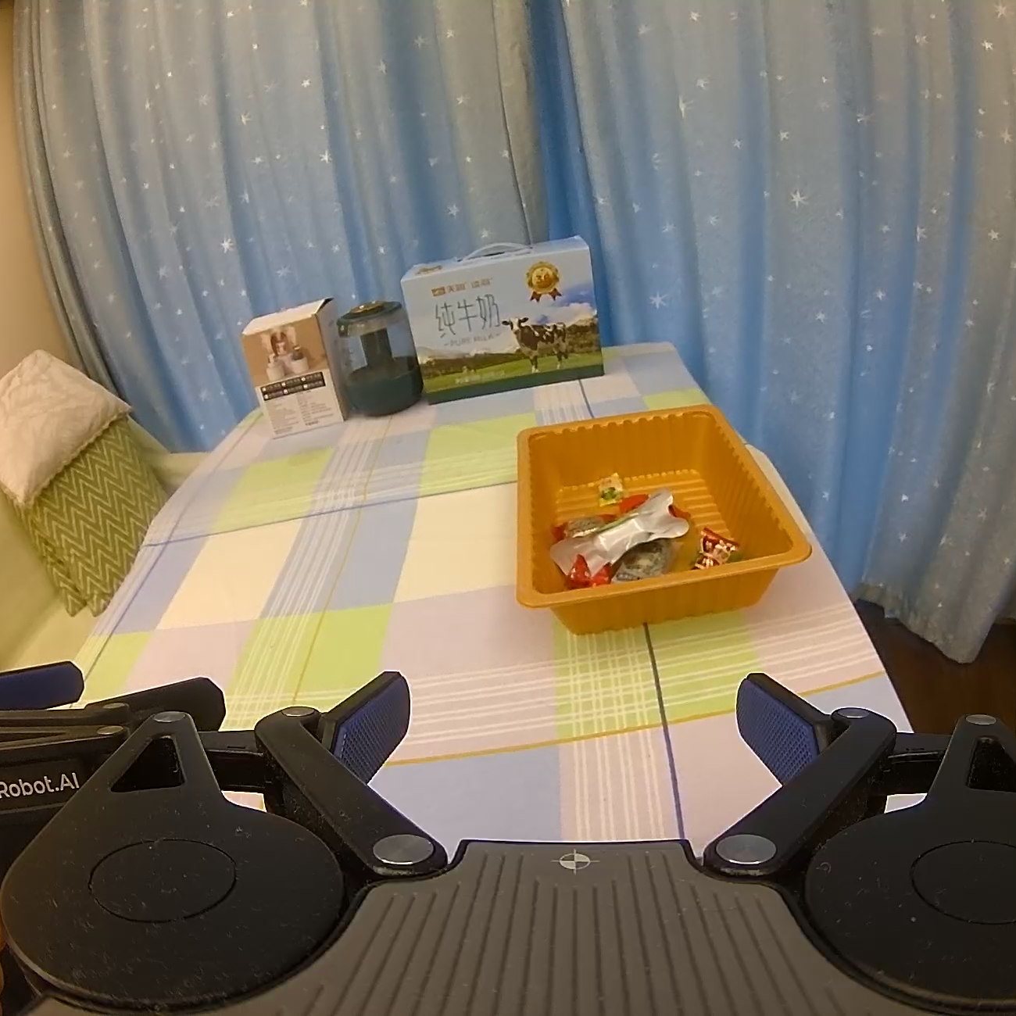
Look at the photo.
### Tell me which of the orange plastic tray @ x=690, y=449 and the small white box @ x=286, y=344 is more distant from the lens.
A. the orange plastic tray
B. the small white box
B

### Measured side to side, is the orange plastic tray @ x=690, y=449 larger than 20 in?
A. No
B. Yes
A

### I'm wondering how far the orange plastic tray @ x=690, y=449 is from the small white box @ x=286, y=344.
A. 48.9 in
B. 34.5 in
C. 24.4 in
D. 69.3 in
C

